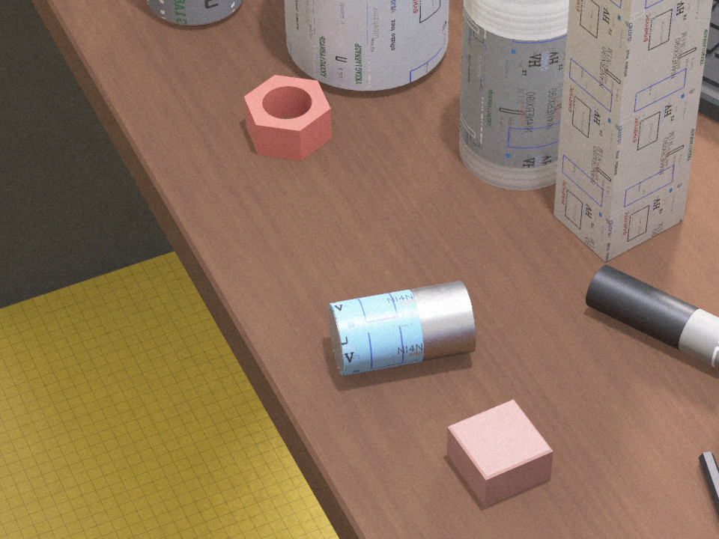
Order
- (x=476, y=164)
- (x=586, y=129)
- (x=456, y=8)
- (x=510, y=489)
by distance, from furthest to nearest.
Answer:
(x=456, y=8) → (x=476, y=164) → (x=586, y=129) → (x=510, y=489)

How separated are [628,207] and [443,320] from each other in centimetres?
11.2

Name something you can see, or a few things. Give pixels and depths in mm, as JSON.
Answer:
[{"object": "nut", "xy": [287, 103], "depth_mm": 1074}]

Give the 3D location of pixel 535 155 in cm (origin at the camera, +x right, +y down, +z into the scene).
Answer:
(8.5, -5.5, 102.4)

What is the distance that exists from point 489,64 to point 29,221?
0.90 m

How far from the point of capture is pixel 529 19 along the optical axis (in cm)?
96.4

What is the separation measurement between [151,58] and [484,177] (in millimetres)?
196

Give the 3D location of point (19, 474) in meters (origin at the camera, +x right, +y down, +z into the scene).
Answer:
(-0.280, 0.169, 1.743)

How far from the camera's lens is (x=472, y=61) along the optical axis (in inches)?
39.35

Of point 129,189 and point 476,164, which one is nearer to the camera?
point 476,164

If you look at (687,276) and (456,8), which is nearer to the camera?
(687,276)

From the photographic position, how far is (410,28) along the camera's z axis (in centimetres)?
106.3

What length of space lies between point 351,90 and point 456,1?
0.10m

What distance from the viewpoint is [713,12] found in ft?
3.63

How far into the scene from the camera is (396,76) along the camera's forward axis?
42.57 inches

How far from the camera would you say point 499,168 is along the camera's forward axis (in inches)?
40.67

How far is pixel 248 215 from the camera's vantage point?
1.03 metres

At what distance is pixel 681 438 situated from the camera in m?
0.93
